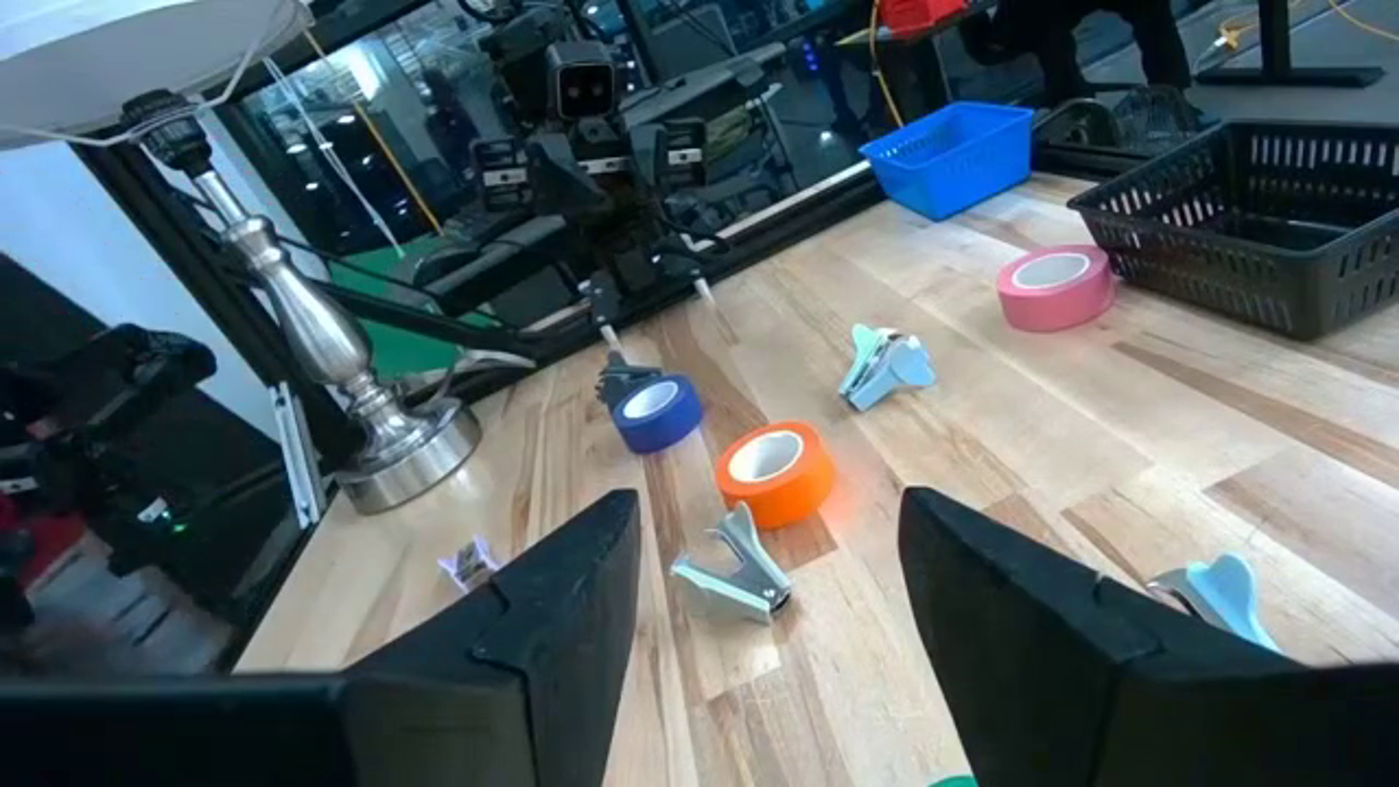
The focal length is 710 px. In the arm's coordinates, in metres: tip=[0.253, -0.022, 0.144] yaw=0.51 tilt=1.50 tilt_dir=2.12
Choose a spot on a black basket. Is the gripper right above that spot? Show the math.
Black basket: pixel (1240, 248)
Where the gripper would land: below the image
Error right in the image ≈ 0.203 m
Error up in the image ≈ 0.224 m
Image right, in the arm's axes = (cos(yaw), sin(yaw)) = (cos(0.51), sin(0.51)) = (0.873, 0.488)
Image up, in the arm's axes = (-sin(yaw), cos(yaw)) = (-0.488, 0.873)
Move = error right * image right + error up * image up = 0.203 * (0.873, 0.488) + 0.224 * (-0.488, 0.873) = (0.068, 0.295) m
New position = tip + move = (0.253, -0.022) + (0.068, 0.295) = (0.321, 0.273) m
Distance to move = sqrt(0.068^2 + 0.295^2) = 0.303 m
Lined up (within 0.02 m)? 0.303 >= 0.02, so no
